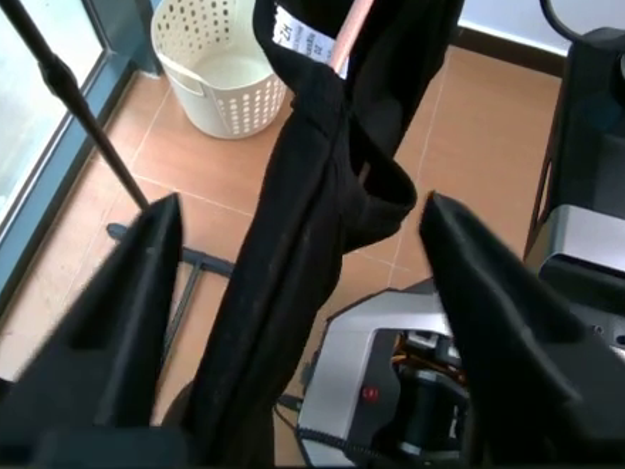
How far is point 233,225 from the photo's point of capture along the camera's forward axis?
4.810 feet

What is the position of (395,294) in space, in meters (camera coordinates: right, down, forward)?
(0.191, 0.140, 1.110)

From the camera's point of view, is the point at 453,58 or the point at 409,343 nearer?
the point at 409,343

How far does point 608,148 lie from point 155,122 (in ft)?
4.633

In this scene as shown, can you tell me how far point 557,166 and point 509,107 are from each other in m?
1.341

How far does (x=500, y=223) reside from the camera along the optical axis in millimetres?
1529

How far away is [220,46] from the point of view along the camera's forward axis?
1630 mm

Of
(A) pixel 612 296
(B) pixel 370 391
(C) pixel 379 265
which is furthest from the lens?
(C) pixel 379 265

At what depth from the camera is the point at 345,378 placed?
1044 millimetres

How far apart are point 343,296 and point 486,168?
670 millimetres

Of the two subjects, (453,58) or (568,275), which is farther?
(453,58)

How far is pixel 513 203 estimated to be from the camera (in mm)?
1565

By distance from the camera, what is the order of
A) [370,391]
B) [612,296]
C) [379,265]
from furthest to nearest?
[379,265], [370,391], [612,296]

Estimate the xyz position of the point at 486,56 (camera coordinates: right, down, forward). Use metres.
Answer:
(0.637, -0.660, 1.753)

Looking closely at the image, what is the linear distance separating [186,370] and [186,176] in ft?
2.042

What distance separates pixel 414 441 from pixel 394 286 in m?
0.503

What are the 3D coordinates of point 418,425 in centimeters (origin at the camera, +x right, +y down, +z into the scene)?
(23.0, 42.1, 104.8)

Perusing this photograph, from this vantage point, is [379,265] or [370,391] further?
[379,265]

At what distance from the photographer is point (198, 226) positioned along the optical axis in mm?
1450

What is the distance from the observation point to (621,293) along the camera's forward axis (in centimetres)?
44.1

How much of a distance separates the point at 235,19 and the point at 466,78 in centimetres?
85.7

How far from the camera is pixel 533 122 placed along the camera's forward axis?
167.1 cm

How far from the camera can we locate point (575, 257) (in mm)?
440
